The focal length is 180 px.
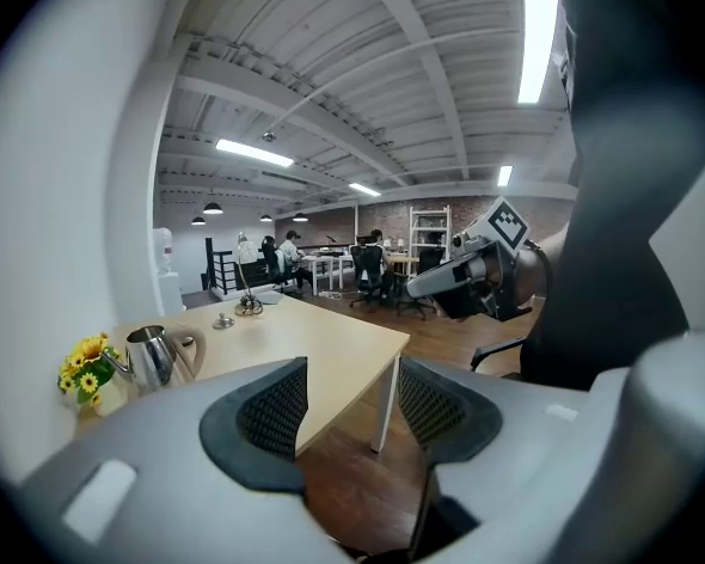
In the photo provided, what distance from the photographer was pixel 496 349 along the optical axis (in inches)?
25.93

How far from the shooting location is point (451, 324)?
236.5 cm

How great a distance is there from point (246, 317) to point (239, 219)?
5.398m

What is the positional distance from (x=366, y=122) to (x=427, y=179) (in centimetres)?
283.6

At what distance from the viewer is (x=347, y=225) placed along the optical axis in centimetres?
514.4

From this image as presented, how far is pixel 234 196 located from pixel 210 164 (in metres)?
1.617

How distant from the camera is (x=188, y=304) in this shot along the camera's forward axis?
118.21 inches

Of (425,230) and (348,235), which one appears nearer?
(425,230)

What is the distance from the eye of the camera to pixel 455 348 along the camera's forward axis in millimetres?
1808

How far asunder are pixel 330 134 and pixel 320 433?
293.8 centimetres

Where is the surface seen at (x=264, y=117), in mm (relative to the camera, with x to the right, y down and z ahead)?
(-1236, -2317, 1836)

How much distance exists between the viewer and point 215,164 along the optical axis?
2.940 m

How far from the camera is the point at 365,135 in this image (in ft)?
8.424

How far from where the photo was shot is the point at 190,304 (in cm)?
303.0

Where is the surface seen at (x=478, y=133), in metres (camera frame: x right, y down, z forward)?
(1.988, -2.309, 1.977)

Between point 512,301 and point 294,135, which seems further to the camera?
point 294,135

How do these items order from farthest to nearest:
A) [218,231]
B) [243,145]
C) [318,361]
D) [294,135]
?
[218,231] > [294,135] > [243,145] > [318,361]

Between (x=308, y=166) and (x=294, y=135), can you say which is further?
(x=308, y=166)

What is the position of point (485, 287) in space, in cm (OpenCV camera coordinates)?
(18.6, 0.9, 22.1)

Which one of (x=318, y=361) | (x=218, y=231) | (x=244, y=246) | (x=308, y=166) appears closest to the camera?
(x=318, y=361)

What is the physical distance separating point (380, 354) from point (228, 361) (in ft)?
1.551

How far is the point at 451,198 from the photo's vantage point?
4168 mm

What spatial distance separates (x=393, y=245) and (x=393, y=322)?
3098mm
